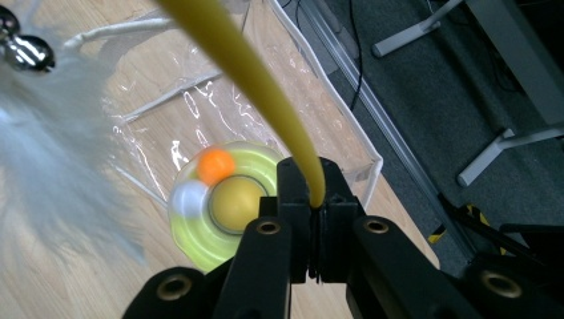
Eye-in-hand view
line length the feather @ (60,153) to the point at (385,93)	135.1 centimeters
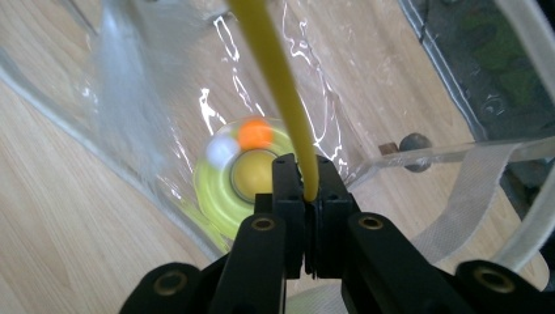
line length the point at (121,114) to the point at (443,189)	38.5 centimeters
